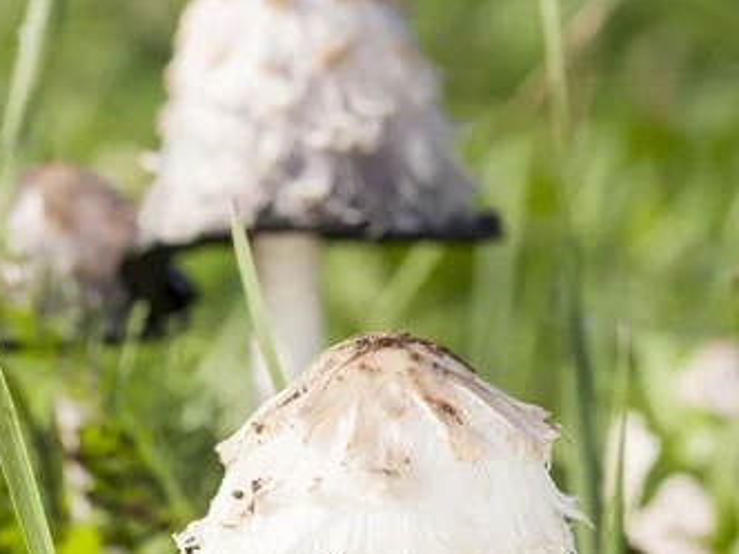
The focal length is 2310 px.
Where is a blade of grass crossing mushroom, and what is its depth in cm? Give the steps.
Pixel: (257, 303)
Edge pixels: (232, 210), (279, 390)
Apparent size = sqrt((279 - 232)^2 + (390 - 210)^2) = 186 px
Actual size: about 2.8 cm
Distance = focal length * actual size / apparent size = 2310 * 2.8 / 186 = 34.8 cm
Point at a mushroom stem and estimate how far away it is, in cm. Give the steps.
Pixel: (290, 303)
Edge pixels: (270, 397), (292, 232)
Apparent size = sqrt((292 - 270)^2 + (397 - 232)^2) = 166 px
Actual size: about 3.6 cm
Distance = focal length * actual size / apparent size = 2310 * 3.6 / 166 = 50.1 cm
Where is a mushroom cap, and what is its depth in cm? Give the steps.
Pixel: (306, 110)
Edge pixels: (181, 21), (479, 239)
Apparent size = sqrt((479 - 181)^2 + (239 - 21)^2) = 369 px
Actual size: about 7.4 cm
Distance = focal length * actual size / apparent size = 2310 * 7.4 / 369 = 46.3 cm
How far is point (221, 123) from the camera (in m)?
0.46
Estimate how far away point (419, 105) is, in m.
0.47
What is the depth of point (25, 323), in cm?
48.2
